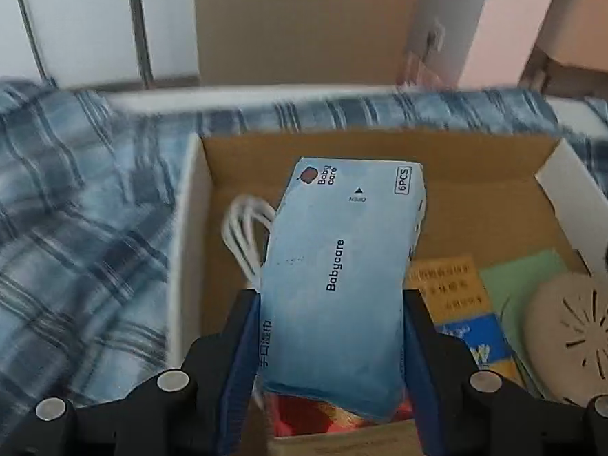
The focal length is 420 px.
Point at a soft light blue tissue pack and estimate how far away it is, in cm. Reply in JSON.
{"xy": [346, 228], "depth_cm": 12.1}
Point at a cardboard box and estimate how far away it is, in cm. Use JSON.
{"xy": [507, 197], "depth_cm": 27.2}
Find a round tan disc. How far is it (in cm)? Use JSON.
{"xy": [587, 346], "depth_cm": 17.1}
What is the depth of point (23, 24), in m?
1.163
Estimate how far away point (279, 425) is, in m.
0.129
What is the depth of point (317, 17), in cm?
93.5
